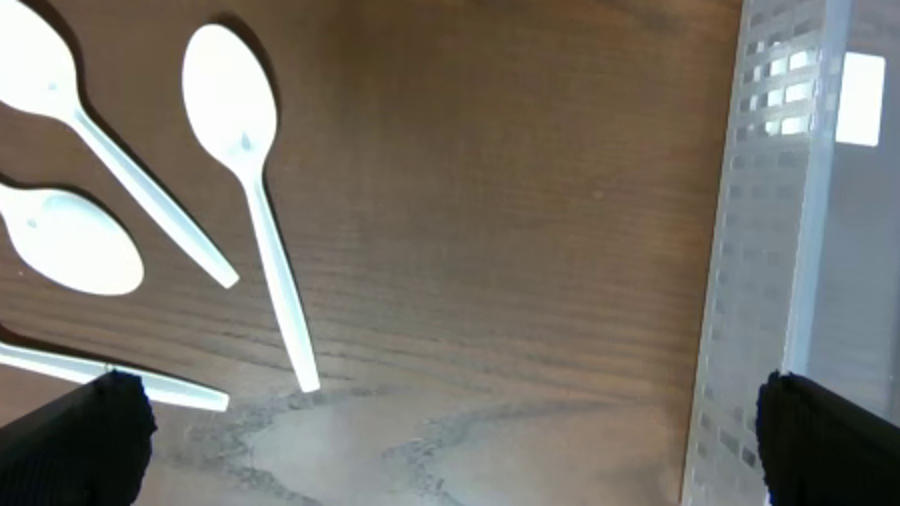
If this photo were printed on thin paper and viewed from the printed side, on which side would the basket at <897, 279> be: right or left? right
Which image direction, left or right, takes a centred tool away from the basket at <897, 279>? left
